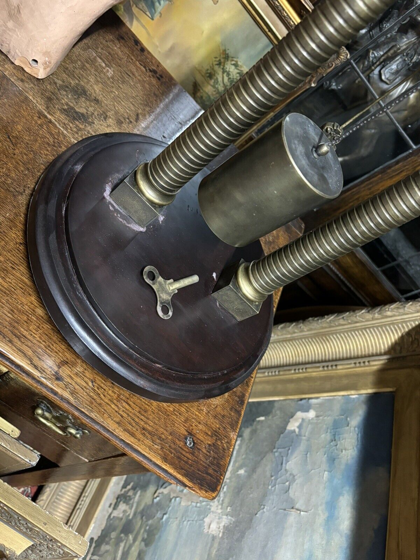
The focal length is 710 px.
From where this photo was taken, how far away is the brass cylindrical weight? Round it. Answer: From where the picture was taken, the brass cylindrical weight is about 19 inches away.
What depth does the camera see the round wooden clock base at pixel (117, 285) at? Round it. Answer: The estimated depth of the round wooden clock base at pixel (117, 285) from the camera is 21 inches.
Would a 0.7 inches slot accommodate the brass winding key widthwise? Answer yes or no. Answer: No
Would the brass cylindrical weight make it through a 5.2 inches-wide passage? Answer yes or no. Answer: Yes
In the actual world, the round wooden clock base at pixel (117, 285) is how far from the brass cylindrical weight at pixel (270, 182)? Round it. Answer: The Euclidean distance from the round wooden clock base at pixel (117, 285) to the brass cylindrical weight at pixel (270, 182) measures 5 inches.
